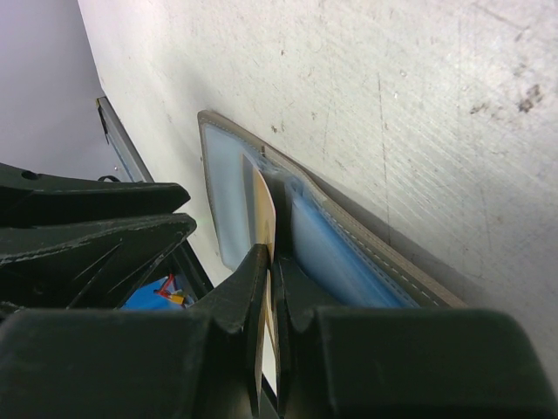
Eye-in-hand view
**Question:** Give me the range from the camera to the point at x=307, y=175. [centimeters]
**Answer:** About 12.1cm.

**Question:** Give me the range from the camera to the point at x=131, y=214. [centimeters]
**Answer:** About 19.8cm.

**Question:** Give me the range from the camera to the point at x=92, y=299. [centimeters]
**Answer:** About 18.4cm.

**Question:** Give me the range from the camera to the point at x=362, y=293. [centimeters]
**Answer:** About 9.8cm.

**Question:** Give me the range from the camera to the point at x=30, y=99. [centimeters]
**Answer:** About 49.6cm.

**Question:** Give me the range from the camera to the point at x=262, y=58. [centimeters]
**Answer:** About 12.0cm.

